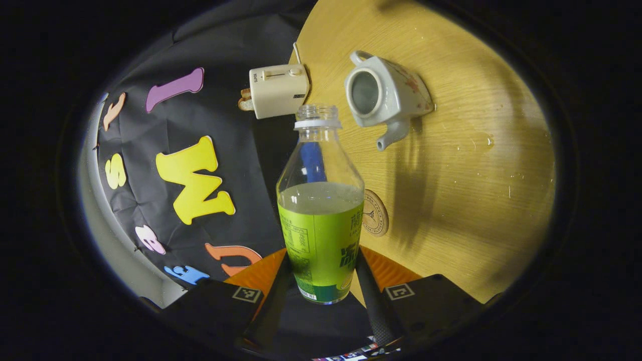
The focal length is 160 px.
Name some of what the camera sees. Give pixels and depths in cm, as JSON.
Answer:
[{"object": "toaster", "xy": [277, 90], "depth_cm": 29.1}, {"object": "teapot", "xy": [383, 95], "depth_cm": 9.9}, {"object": "round coaster", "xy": [376, 212], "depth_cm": 31.2}, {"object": "bottle", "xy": [321, 221], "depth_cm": 8.1}]

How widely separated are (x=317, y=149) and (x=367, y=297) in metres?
0.112

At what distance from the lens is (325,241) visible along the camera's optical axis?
0.085 metres

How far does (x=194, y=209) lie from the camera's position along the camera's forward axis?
1.545 ft

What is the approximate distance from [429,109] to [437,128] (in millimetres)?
37

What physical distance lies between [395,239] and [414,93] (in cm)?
28.2

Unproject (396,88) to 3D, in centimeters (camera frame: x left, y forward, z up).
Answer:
(-5.7, 9.0, 8.0)

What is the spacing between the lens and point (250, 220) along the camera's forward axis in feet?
1.819

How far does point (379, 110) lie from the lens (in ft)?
0.367

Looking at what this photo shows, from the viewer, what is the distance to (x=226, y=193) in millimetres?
503

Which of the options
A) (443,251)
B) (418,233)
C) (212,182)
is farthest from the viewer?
(212,182)

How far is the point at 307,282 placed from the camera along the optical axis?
0.330 feet

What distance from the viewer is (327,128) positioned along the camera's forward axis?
0.293 feet

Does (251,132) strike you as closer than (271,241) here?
Yes

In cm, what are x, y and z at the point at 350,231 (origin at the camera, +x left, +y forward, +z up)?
(-1.8, 9.0, -3.3)

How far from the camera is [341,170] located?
0.292 ft
